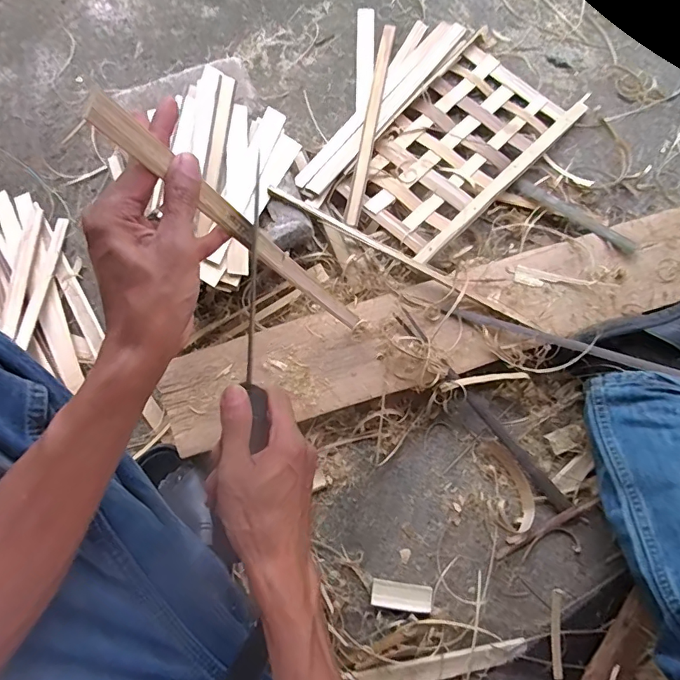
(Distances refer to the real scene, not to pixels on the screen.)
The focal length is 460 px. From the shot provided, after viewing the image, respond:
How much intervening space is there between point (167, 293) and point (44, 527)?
15.2 centimetres

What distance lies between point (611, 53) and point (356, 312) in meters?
0.600

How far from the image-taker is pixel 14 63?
753mm

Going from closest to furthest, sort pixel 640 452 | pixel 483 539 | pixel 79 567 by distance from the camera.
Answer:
pixel 79 567
pixel 640 452
pixel 483 539

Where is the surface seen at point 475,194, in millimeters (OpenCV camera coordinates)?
(194, -209, 663)

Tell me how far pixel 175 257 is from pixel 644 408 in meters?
0.530

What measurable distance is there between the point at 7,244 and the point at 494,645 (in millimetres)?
844

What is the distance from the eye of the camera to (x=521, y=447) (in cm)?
59.6

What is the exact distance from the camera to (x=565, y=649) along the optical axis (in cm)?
54.8

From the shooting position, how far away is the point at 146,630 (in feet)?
1.081

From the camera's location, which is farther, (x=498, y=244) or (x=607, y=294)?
(x=498, y=244)

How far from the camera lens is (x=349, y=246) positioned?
0.664 m

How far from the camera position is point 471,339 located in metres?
0.594

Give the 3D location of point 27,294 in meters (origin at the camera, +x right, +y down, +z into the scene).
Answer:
(-0.428, -0.062, 0.632)

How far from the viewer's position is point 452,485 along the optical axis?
1.984 ft

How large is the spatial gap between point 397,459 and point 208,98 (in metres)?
0.526

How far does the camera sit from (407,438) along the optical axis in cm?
61.9

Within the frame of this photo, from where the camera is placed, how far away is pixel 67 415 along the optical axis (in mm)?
269

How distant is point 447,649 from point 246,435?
427 mm

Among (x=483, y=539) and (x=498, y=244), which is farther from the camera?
(x=498, y=244)

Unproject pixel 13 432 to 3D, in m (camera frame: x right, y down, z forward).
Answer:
(-0.215, 0.061, 0.305)

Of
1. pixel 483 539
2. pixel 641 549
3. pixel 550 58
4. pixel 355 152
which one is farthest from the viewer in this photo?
pixel 550 58

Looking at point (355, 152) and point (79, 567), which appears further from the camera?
point (355, 152)
